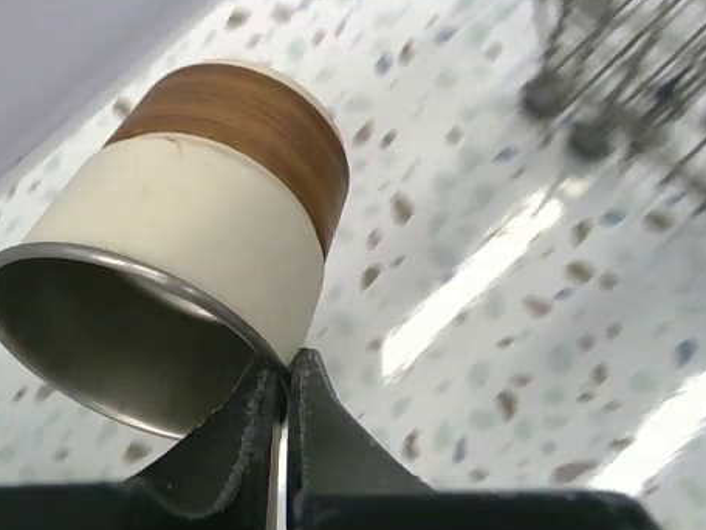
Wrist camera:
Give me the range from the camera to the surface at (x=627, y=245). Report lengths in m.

0.451 metres.

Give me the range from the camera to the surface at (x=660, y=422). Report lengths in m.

0.419 metres.

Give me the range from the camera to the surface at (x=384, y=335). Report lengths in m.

0.448 metres.

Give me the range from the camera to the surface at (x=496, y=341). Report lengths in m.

0.441 metres.

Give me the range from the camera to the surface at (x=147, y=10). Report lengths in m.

0.507 metres.

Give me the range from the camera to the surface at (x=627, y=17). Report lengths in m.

0.498 metres.

